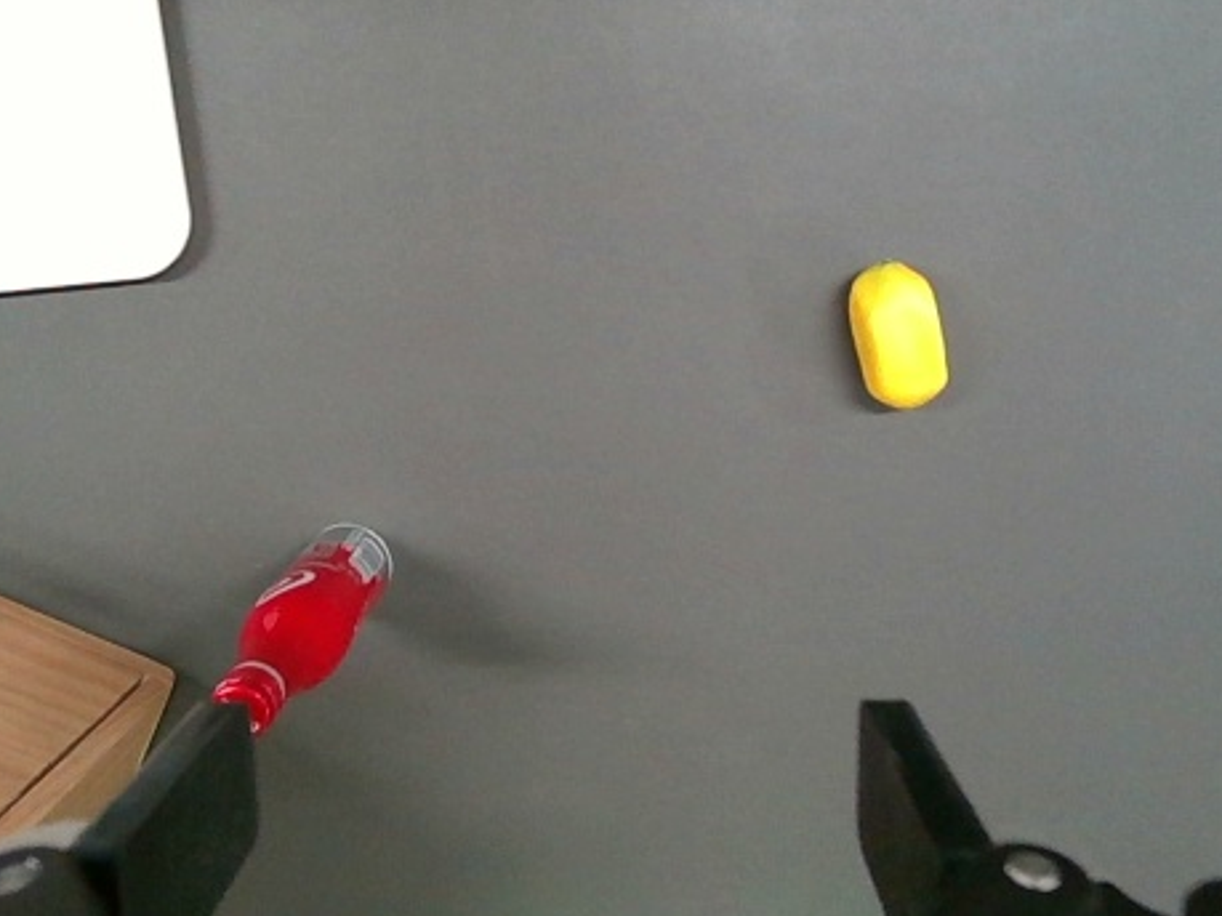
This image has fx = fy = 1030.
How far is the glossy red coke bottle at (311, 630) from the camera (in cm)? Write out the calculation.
Actual span ≈ 5.0 cm
Opposite edges: (265, 595), (344, 655)
Apparent span = √((344 − 265)² + (655 − 595)²) = 99 px
Distance = focal length × actual span ÷ apparent span = 1030 × 5.0 ÷ 99 = 52.0 cm
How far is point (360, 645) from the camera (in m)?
0.626
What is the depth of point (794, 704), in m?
0.637
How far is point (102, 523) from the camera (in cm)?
61.0
